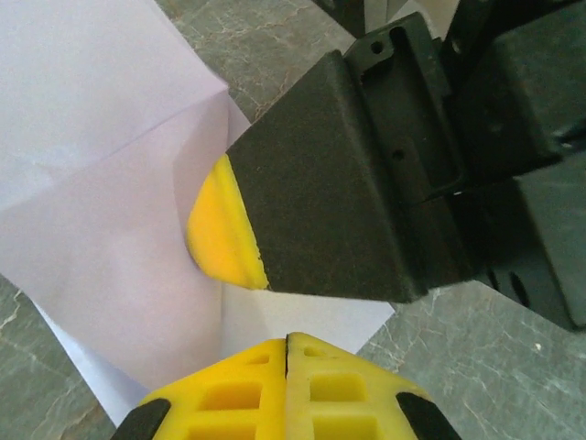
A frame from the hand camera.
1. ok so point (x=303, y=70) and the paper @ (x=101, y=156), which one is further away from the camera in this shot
Point (x=303, y=70).
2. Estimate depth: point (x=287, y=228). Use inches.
3.3 inches.
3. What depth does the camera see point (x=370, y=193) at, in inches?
3.0 inches.
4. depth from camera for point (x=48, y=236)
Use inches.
4.2 inches.
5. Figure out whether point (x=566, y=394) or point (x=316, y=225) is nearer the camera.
Point (x=316, y=225).
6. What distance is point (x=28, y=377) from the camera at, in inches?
3.6 inches.
